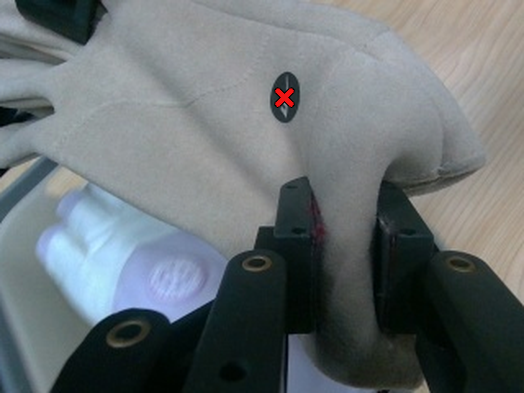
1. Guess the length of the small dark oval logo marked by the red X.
Around 16 millimeters, longest side.
